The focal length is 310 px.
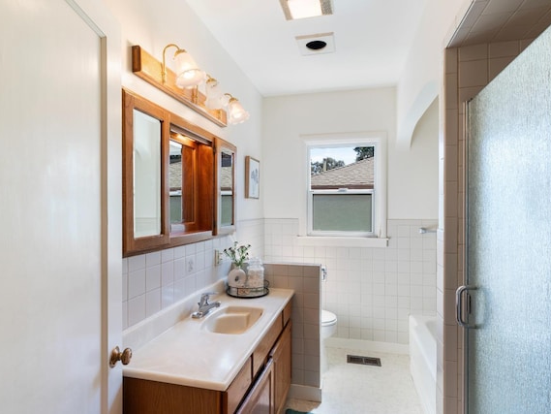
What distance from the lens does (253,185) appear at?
285 centimetres

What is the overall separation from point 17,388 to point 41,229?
330mm

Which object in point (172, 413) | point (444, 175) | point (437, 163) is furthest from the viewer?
point (437, 163)

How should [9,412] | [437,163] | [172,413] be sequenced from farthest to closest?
[437,163]
[172,413]
[9,412]

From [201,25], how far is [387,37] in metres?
1.25

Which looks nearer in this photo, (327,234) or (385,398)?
(385,398)

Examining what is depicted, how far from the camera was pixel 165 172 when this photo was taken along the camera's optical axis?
1505mm

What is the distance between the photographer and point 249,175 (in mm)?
2729

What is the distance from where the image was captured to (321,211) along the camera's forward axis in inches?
126

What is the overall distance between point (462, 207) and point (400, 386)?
174cm

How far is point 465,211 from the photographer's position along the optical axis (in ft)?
4.27

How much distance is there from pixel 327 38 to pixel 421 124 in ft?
4.36

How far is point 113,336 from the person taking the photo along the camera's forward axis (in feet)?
3.27

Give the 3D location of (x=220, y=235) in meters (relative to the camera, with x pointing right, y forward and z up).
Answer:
(-0.38, 2.14, -0.20)

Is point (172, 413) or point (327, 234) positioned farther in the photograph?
point (327, 234)

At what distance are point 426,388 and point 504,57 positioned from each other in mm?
1992

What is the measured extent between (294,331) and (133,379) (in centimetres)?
127

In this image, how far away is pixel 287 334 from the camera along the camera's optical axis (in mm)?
2047

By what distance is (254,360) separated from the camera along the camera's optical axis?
55.1 inches

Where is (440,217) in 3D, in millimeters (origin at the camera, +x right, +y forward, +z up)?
(757, 1383, -49)

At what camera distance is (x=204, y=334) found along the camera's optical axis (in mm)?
1495

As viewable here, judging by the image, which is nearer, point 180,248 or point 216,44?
point 180,248

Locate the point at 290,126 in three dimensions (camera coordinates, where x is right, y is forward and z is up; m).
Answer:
(0.15, 3.17, 0.84)
